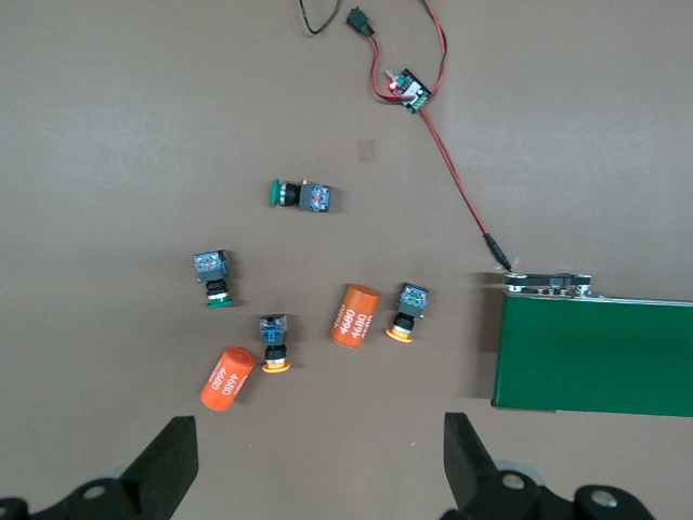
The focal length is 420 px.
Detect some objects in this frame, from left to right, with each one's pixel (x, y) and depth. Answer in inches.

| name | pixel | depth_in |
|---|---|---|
| orange cylinder | [233, 367] | 22.9 |
| orange cylinder | [358, 306] | 22.2 |
| small green circuit board | [404, 83] | 21.5 |
| green box | [582, 353] | 21.0 |

